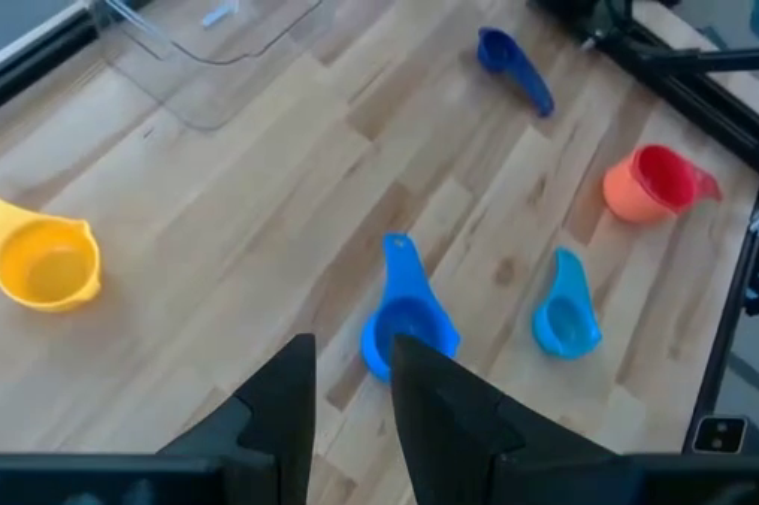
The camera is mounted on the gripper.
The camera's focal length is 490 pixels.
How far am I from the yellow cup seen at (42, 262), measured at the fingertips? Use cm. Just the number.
36.6
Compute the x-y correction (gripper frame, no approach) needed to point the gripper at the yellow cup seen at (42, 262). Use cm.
left: 23.2, down: 7.0
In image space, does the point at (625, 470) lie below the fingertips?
yes
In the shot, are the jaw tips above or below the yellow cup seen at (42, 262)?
below
